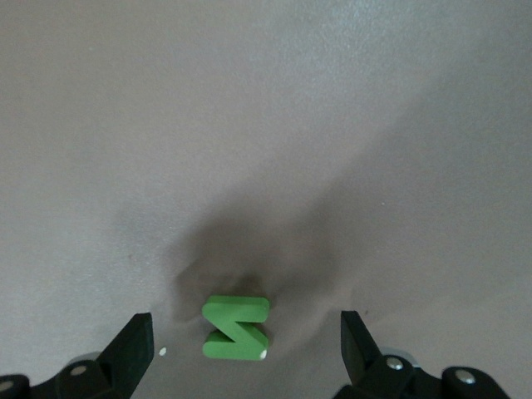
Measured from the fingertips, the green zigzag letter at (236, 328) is 1 cm away.
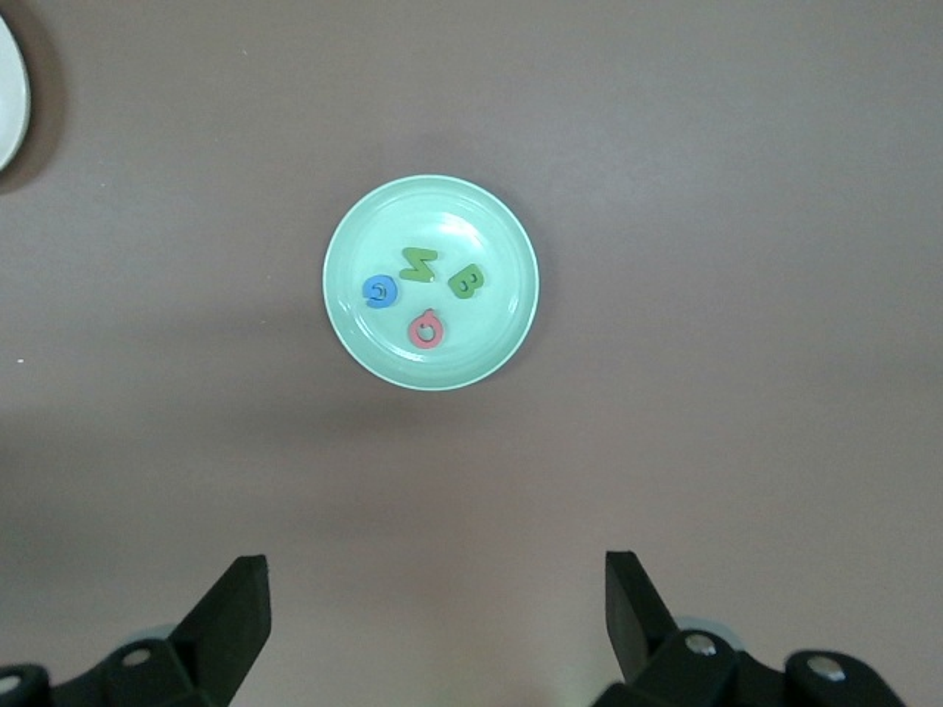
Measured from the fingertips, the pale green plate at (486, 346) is 39 cm away.
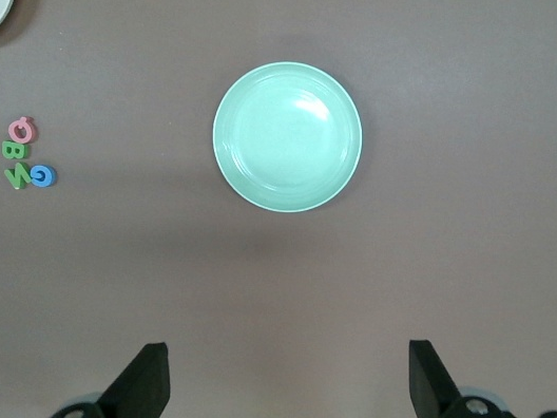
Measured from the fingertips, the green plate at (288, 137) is 43 cm away.
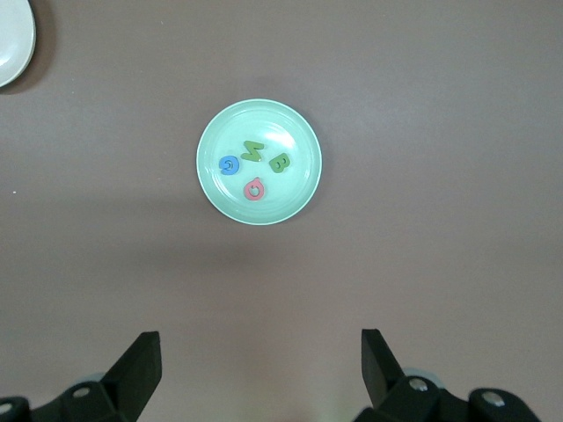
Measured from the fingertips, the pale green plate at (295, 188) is 41 cm away.
